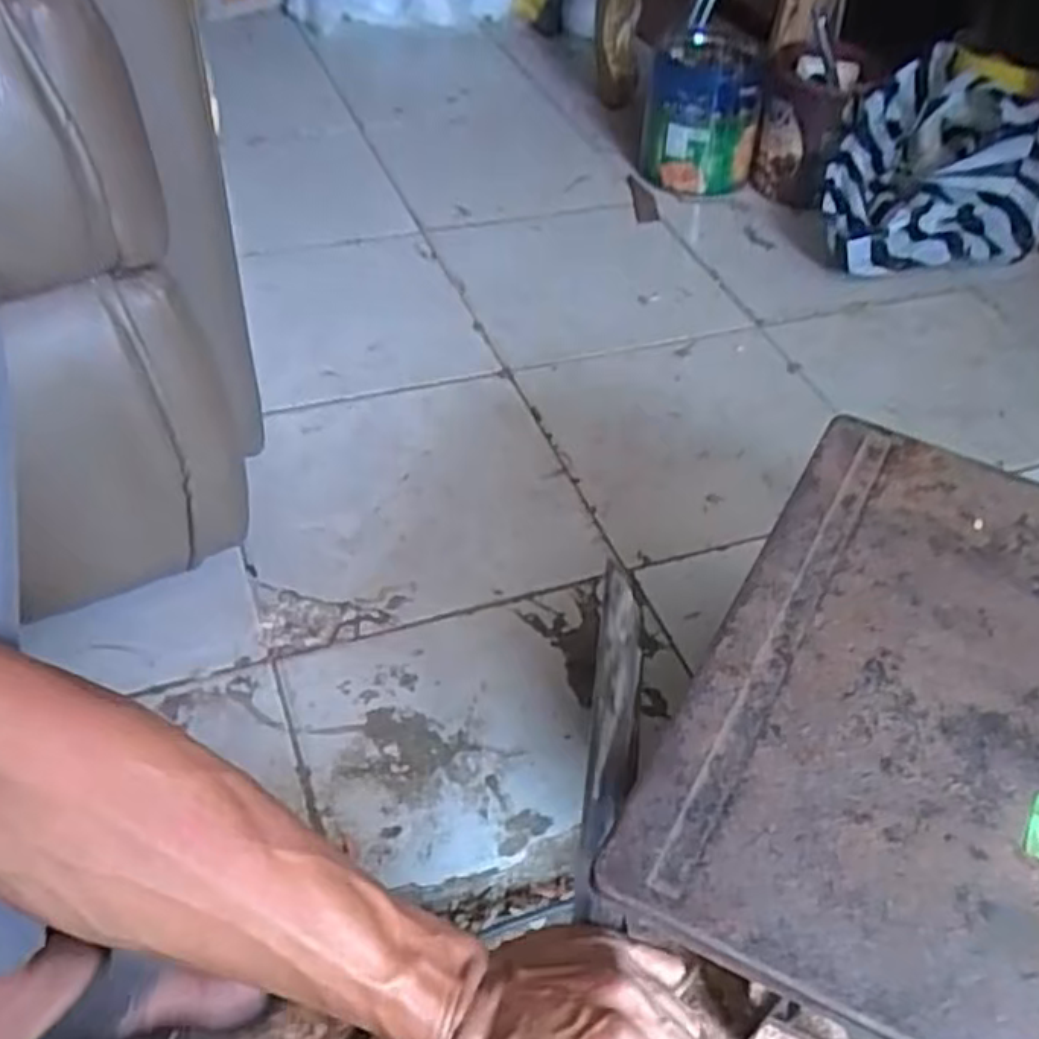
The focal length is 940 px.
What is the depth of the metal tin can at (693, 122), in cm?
127.7
